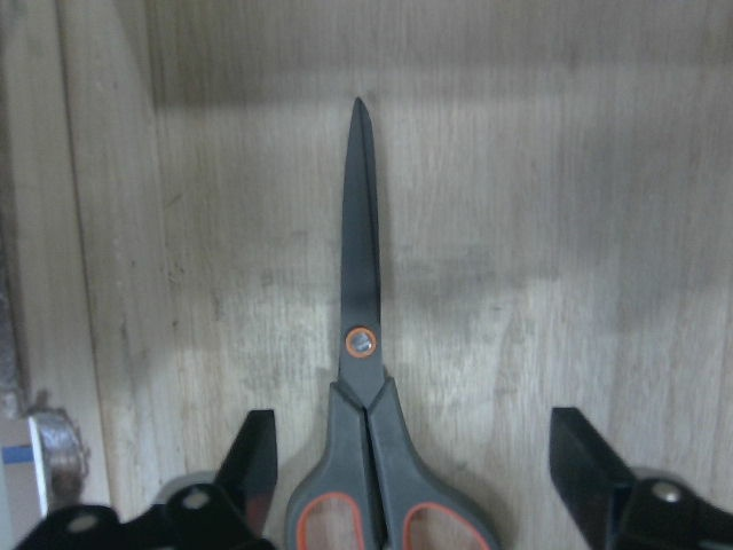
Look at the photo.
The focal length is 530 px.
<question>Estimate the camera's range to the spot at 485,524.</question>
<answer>It's about 19.1 cm away.</answer>
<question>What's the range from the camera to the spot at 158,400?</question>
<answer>Depth: 17.2 cm.</answer>
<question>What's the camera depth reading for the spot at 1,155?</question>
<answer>About 11.3 cm.</answer>
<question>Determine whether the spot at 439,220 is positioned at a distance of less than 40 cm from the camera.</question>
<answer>yep</answer>
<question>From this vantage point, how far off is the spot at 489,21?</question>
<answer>Approximately 17.4 cm.</answer>
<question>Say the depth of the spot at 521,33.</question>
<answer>I'd say 17.6 cm.</answer>
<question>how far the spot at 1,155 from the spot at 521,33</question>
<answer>Looks like 15.3 cm.</answer>
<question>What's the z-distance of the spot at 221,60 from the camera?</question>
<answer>About 16.9 cm.</answer>
